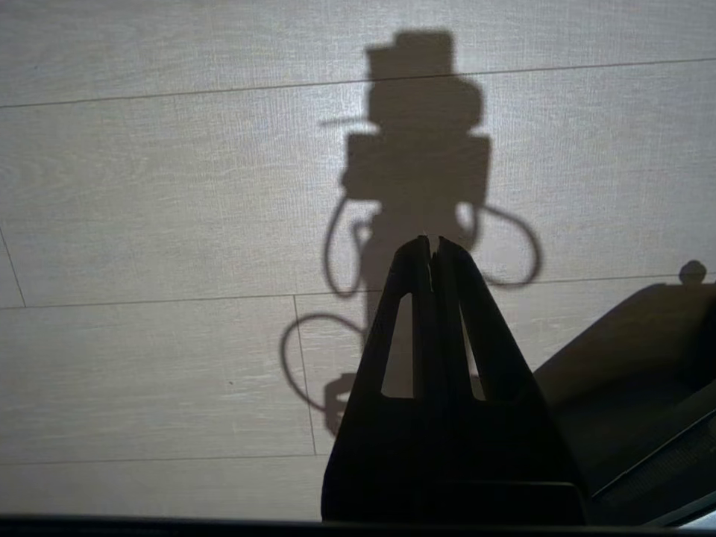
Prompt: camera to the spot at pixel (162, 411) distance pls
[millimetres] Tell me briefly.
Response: 549 mm, roughly.

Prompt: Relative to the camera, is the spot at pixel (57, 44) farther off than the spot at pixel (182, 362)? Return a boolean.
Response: false

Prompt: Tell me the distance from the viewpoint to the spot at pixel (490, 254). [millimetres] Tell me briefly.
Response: About 462 mm from the camera.

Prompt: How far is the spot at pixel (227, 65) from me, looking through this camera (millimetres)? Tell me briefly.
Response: It's 430 mm away.

